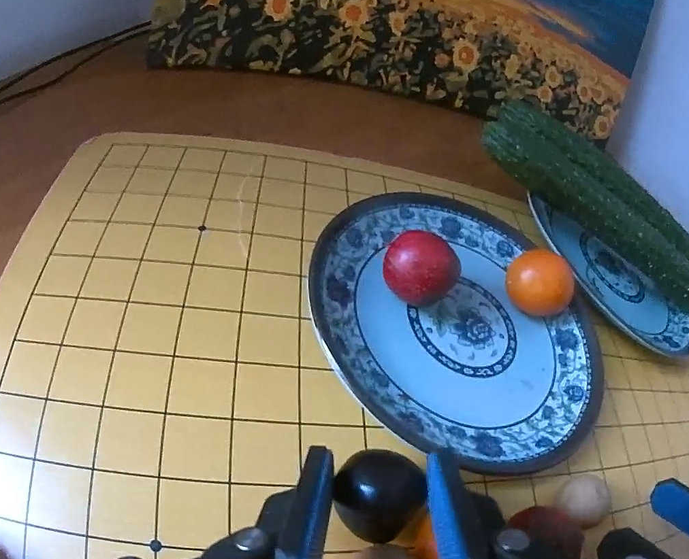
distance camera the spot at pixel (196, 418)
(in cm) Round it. The spot at pixel (196, 418) lies at roughly 13 centimeters from the camera.
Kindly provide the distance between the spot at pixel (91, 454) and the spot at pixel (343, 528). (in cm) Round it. The spot at pixel (91, 454) and the spot at pixel (343, 528) sit about 9 centimeters from each other.
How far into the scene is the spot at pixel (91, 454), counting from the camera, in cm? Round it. In camera coordinates, the spot at pixel (91, 454) has a depth of 11 centimeters.
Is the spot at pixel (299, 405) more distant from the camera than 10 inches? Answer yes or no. No.
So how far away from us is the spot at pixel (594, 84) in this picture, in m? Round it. The camera sees the spot at pixel (594, 84) at a depth of 0.38 meters.
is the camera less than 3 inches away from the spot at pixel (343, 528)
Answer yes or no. No.
